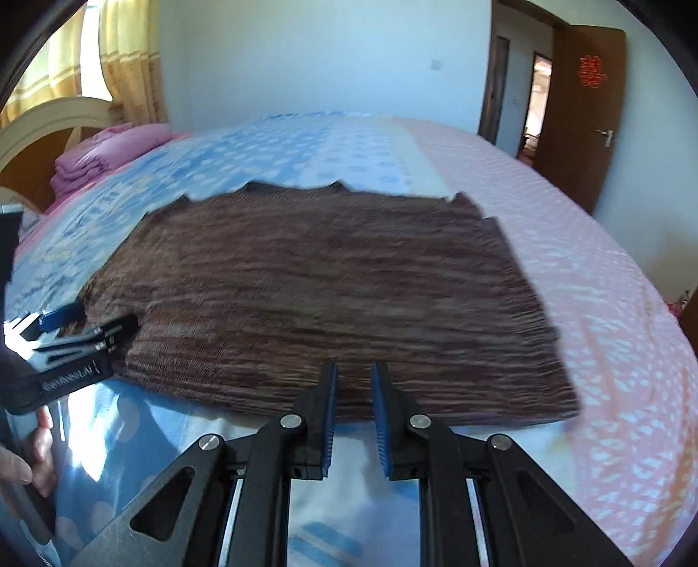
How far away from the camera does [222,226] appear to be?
9.01 inches

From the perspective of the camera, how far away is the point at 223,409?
4.59 inches

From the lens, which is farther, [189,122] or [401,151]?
[189,122]

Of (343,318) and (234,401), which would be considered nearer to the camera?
(234,401)

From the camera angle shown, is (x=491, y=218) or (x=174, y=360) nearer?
(x=174, y=360)

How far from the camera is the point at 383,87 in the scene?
149.6cm

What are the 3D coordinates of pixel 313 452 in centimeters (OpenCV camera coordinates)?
(-1.0, 4.2, 6.5)

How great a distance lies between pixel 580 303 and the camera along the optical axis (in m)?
0.177

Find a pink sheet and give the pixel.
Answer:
[589,284]

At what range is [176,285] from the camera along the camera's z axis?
169 mm

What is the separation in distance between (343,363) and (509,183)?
0.462 m

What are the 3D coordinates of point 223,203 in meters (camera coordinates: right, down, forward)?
(-0.144, -0.110, 0.265)

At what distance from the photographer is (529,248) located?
9.30 inches

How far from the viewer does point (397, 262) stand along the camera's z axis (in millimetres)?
193

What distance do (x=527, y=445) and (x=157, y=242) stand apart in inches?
13.22

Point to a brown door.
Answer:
(585,109)

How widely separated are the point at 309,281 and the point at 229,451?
125 mm

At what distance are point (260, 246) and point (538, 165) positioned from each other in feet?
9.128

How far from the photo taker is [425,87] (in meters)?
1.464
